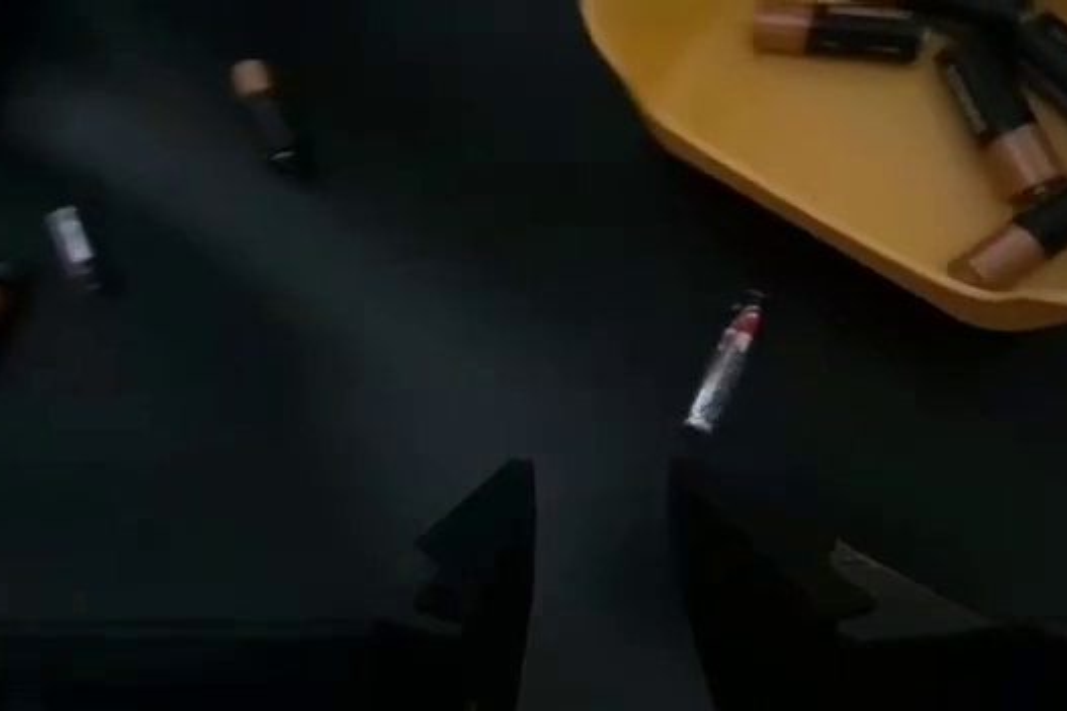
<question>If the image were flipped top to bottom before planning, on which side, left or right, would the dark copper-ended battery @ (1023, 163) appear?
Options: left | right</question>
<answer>right</answer>
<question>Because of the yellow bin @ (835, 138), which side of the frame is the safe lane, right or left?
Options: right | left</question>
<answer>left</answer>
